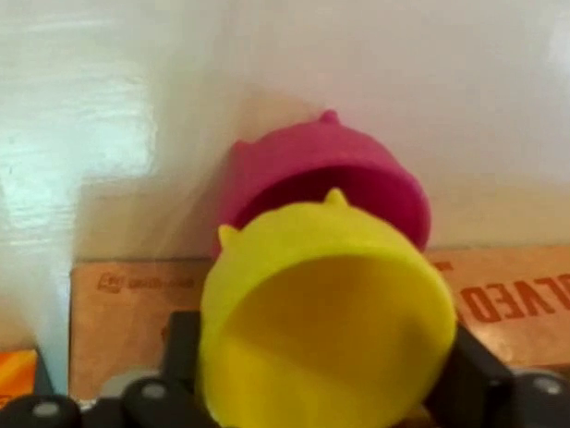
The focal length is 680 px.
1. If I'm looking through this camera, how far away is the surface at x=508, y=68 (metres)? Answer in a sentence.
The image puts the surface at x=508, y=68 at a depth of 0.203m.
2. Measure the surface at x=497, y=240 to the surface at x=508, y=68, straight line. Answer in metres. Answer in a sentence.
Going straight from the surface at x=497, y=240 to the surface at x=508, y=68 covers 0.068m.
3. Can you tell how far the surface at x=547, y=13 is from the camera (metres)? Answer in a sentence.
The camera sees the surface at x=547, y=13 at a depth of 0.194m.
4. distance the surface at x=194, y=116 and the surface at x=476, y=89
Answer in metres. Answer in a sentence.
A straight line from the surface at x=194, y=116 to the surface at x=476, y=89 would be 0.080m long.
